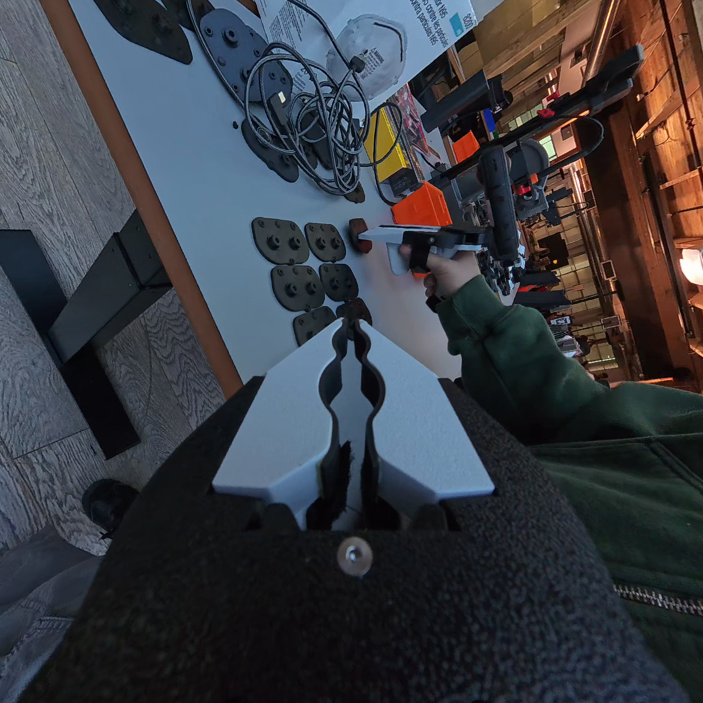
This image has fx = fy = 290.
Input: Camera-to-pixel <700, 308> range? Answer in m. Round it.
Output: Roughly 4.95 m.
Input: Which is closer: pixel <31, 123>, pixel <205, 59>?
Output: Pixel <205, 59> is the nearer one.
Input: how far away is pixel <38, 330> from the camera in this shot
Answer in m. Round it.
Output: Roughly 0.66 m from the viewpoint.
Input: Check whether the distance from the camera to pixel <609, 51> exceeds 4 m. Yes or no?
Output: Yes.
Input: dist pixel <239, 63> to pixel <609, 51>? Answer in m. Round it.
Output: I get 8.02 m.
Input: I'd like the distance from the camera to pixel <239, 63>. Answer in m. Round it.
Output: Its depth is about 0.29 m.
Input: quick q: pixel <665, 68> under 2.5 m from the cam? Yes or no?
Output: No.
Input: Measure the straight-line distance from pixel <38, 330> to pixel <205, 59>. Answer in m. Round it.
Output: About 0.72 m.
